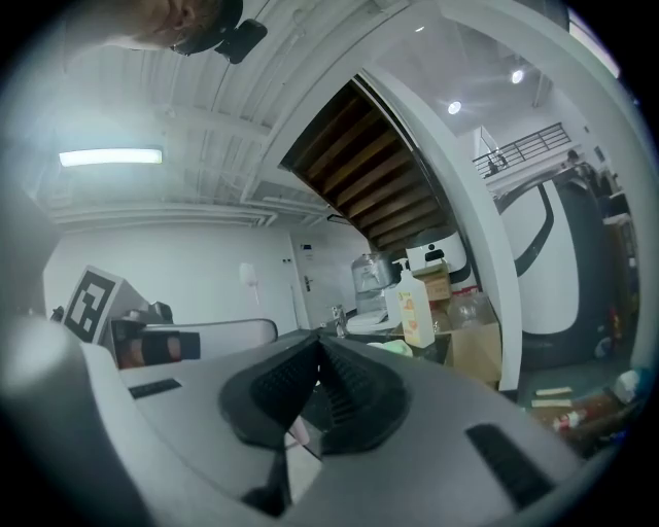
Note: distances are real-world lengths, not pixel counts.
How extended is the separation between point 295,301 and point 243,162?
2.401m

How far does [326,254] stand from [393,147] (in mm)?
2580

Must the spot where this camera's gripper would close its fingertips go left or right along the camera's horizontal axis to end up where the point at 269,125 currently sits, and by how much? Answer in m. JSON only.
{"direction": "left", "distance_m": 0.629}

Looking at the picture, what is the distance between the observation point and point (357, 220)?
249.2 cm

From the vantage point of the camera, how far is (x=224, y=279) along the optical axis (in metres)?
2.231

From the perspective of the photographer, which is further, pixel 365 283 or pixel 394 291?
pixel 365 283

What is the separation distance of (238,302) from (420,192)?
10.288ft

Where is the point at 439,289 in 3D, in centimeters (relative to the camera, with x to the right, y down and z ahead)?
(81.0, 19.9, 98.3)

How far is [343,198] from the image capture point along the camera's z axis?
2124 mm

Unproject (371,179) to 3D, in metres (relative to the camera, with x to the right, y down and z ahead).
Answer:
(0.551, -1.050, 1.799)

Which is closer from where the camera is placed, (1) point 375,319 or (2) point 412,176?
(1) point 375,319

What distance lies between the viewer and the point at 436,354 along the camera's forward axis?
1.183 feet

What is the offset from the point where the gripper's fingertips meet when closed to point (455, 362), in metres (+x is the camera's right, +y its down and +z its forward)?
(0.569, 0.389, 0.391)

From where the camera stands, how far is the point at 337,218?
345.7cm

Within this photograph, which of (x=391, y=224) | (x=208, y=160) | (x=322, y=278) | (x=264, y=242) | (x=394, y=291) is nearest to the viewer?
(x=394, y=291)

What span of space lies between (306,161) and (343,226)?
103.65 inches

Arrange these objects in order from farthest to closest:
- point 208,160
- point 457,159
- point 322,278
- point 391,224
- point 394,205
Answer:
1. point 322,278
2. point 391,224
3. point 394,205
4. point 208,160
5. point 457,159

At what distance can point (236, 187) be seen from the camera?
1989 millimetres

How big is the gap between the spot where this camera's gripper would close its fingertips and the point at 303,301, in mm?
2979

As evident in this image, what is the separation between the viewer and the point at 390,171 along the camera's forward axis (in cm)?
163.3

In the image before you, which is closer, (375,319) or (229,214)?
(375,319)

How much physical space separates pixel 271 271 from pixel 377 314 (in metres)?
2.049

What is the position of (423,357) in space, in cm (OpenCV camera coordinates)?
(28.1, 27.9, 37.1)

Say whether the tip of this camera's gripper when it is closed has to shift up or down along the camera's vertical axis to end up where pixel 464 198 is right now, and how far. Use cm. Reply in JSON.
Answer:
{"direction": "up", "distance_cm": 38.6}

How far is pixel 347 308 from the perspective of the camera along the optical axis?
3.574 m

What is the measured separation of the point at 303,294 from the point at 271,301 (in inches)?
25.52

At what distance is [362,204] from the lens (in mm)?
2167
